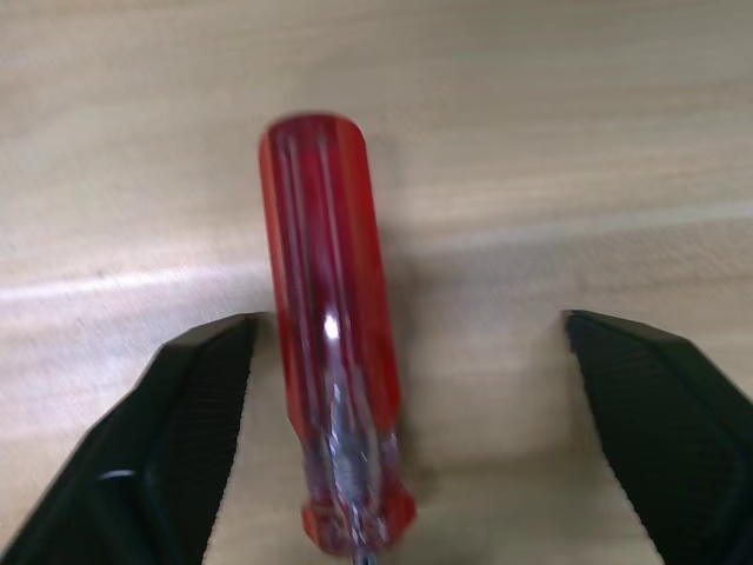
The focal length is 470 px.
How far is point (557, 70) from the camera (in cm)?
10.9
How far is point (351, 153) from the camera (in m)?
0.094
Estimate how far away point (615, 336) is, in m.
0.083
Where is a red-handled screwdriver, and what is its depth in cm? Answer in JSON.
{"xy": [331, 343], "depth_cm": 9.0}
